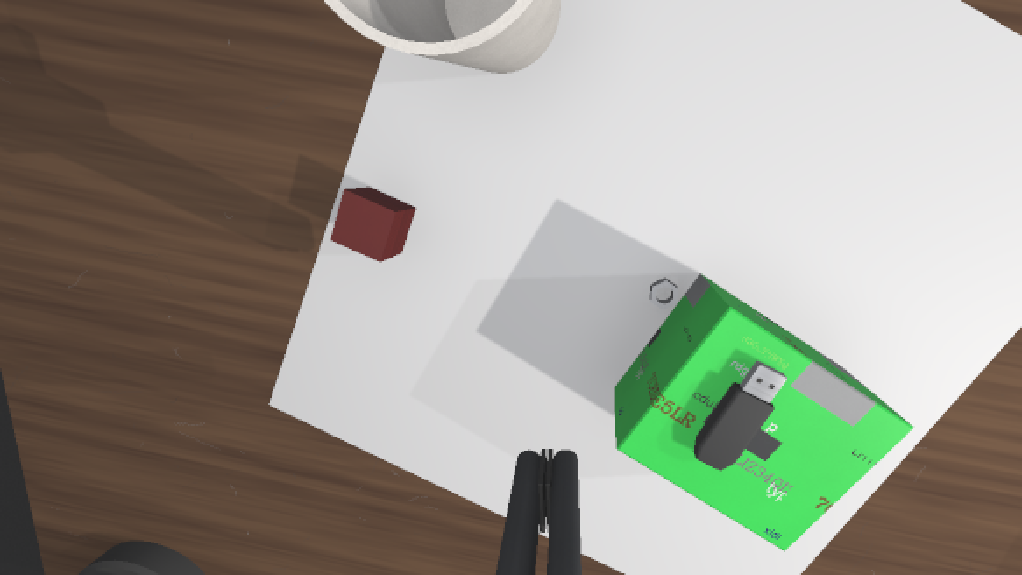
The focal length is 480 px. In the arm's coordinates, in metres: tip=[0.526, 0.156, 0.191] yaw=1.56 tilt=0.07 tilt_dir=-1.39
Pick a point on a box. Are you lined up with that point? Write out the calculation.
Box: at (793, 442)
Spot straight below the gripper: (571, 350)
Offset right in the picture ≈ 0.093 m
Offset up in the picture ≈ -0.016 m
Picture right, in the arm's axes = (cos(yaw), sin(yaw)) = (cos(1.56), sin(1.56)) = (0.011, 1.000)
Picture up, in the arm's axes = (-sin(yaw), cos(yaw)) = (-1.000, 0.011)
Move = offset right × picture right + offset up × picture up = 0.093 × (0.011, 1.000) + (-0.016) × (-1.000, 0.011) = (0.017, 0.093) m
New position = tip + move = (0.526, 0.156) + (0.017, 0.093) = (0.543, 0.249) m
Length of the move = √(0.017² + 0.093²) = 0.095 m
Lined up (within 0.02 m)? 0.095 ≥ 0.02, so no
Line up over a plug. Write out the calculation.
Plug: at (738, 416)
Spot straight below the gripper: (571, 350)
Offset right in the picture ≈ 0.069 m
Offset up in the picture ≈ 0.000 m
Picture right, in the arm's axes = (cos(yaw), sin(yaw)) = (cos(1.56), sin(1.56)) = (0.011, 1.000)
Picture up, in the arm's axes = (-sin(yaw), cos(yaw)) = (-1.000, 0.011)
Move = offset right × picture right + offset up × picture up = 0.069 × (0.011, 1.000) + 0.000 × (-1.000, 0.011) = (0.001, 0.069) m
New position = tip + move = (0.526, 0.156) + (0.001, 0.069) = (0.527, 0.225) m
Length of the move = √(0.001² + 0.069²) = 0.069 m
Lined up before moving (within 0.02 m)? 0.069 ≥ 0.02, so no
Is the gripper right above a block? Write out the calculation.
Block: at (372, 223)
Spot straight below the gripper: (571, 350)
Offset right in the picture ≈ -0.087 m
Offset up in the picture ≈ 0.071 m
Picture right, in the arm's axes = (cos(yaw), sin(yaw)) = (cos(1.56), sin(1.56)) = (0.011, 1.000)
Picture up, in the arm's axes = (-sin(yaw), cos(yaw)) = (-1.000, 0.011)
Move = offset right × picture right + offset up × picture up = -0.087 × (0.011, 1.000) + 0.071 × (-1.000, 0.011) = (-0.072, -0.086) m
New position = tip + move = (0.526, 0.156) + (-0.072, -0.086) = (0.454, 0.070) m
Length of the move = √((-0.072)² + (-0.086)²) = 0.112 m
Lined up (within 0.02 m)? 0.112 ≥ 0.02, so no
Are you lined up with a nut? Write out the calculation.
Nut: at (663, 302)
Spot straight below the gripper: (571, 350)
Offset right in the picture ≈ 0.047 m
Offset up in the picture ≈ 0.028 m
Picture right, in the arm's axes = (cos(yaw), sin(yaw)) = (cos(1.56), sin(1.56)) = (0.011, 1.000)
Picture up, in the arm's axes = (-sin(yaw), cos(yaw)) = (-1.000, 0.011)
Move = offset right × picture right + offset up × picture up = 0.047 × (0.011, 1.000) + 0.028 × (-1.000, 0.011) = (-0.027, 0.047) m
New position = tip + move = (0.526, 0.156) + (-0.027, 0.047) = (0.499, 0.203) m
Length of the move = √((-0.027)² + 0.047²) = 0.054 m
Lined up (within 0.02 m)? 0.054 ≥ 0.02, so no
